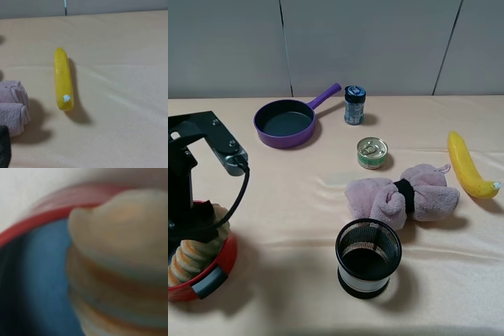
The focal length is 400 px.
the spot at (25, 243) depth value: 221 mm.
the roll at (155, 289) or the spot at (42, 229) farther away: The spot at (42, 229).
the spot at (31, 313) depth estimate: 234 mm.
